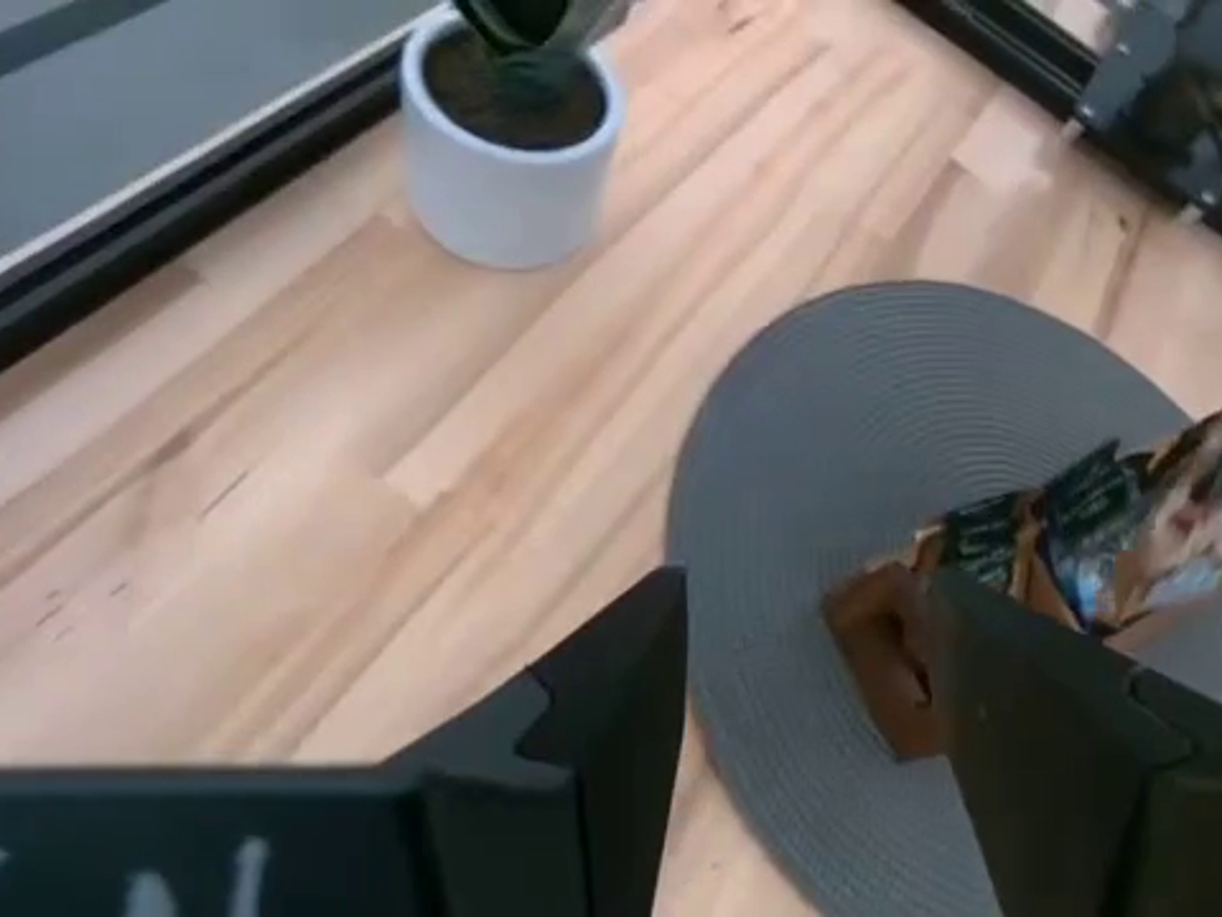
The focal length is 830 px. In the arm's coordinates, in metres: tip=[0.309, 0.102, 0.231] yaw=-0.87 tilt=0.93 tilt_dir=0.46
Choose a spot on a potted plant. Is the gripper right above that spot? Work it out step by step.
Potted plant: at (512, 128)
Going straight down, the gripper lands at: (567, 834)
Offset right in the picture ≈ -0.064 m
Offset up in the picture ≈ 0.264 m
Picture right, in the arm's axes = (cos(yaw), sin(yaw)) = (cos(-0.87), sin(-0.87)) = (0.645, -0.764)
Picture up, in the arm's axes = (-sin(yaw), cos(yaw)) = (0.764, 0.645)
Move = offset right × picture right + offset up × picture up = -0.064 × (0.645, -0.764) + 0.264 × (0.764, 0.645) = (0.160, 0.219) m
New position = tip + move = (0.309, 0.102) + (0.160, 0.219) = (0.469, 0.321) m
Distance to move = √(0.160² + 0.219²) = 0.271 m
Lined up (within 0.02 m)? 0.271 ≥ 0.02, so no
